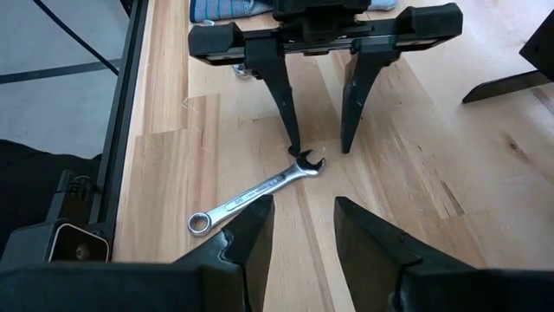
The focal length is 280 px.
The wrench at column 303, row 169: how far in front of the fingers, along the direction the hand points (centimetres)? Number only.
10.1

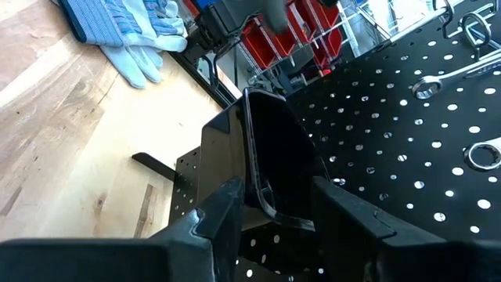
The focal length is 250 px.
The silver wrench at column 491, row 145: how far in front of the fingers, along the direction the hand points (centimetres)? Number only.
5.9

